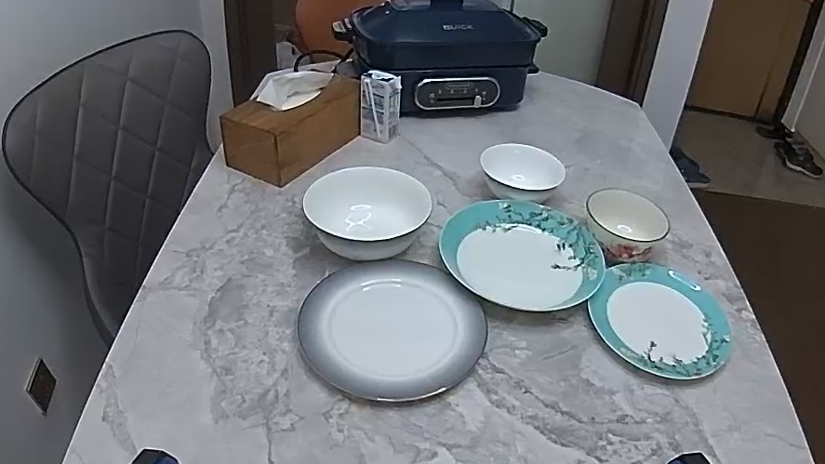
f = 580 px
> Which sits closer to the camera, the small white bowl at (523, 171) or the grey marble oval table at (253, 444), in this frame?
the grey marble oval table
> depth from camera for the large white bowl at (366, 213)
78.9 centimeters
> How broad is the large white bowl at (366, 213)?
16.3 centimeters
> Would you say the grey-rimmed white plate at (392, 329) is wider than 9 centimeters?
yes
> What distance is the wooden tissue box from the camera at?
80.2 centimeters
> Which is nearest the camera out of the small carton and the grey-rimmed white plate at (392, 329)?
the grey-rimmed white plate
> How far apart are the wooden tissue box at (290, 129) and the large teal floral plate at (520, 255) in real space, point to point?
37.6 centimeters
